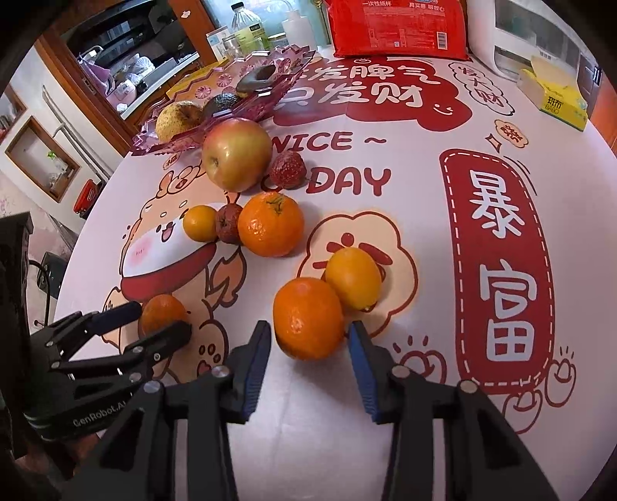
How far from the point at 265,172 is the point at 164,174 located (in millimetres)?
190

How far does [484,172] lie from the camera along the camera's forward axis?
0.16 meters

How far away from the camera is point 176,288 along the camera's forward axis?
0.19 metres

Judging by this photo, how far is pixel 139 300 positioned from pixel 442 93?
0.45 metres

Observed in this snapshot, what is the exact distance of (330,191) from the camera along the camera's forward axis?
18.7 centimetres

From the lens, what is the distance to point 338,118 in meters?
0.23

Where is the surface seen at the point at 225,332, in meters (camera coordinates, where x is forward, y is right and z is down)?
(0.159, -0.061, 0.049)

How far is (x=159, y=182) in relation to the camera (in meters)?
0.28

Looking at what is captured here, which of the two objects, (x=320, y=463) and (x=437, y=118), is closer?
(x=320, y=463)

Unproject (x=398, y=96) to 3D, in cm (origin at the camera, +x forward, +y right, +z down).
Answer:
(23.1, 11.6, -21.8)

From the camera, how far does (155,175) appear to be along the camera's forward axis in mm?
291

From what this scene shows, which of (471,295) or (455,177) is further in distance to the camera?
(455,177)

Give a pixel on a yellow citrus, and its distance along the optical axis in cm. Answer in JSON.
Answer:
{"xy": [353, 279], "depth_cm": 12.6}

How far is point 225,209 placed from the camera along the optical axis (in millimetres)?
171

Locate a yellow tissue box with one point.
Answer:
(555, 100)

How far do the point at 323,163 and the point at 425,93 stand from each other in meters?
0.20

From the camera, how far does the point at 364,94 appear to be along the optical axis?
0.809 ft

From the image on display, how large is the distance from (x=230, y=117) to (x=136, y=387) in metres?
0.21

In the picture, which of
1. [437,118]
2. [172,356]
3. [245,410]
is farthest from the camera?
[437,118]
